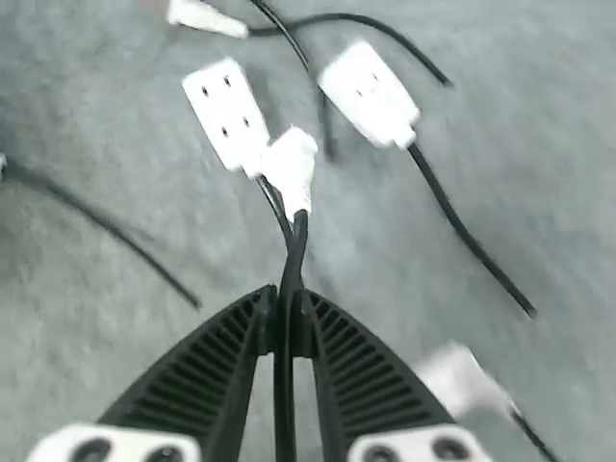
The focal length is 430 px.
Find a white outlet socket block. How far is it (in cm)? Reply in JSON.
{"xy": [360, 84], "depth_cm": 22.6}
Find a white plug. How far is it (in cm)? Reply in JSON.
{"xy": [281, 156], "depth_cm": 19.3}
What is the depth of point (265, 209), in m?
0.25
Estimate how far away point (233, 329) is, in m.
0.11
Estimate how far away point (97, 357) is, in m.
0.24
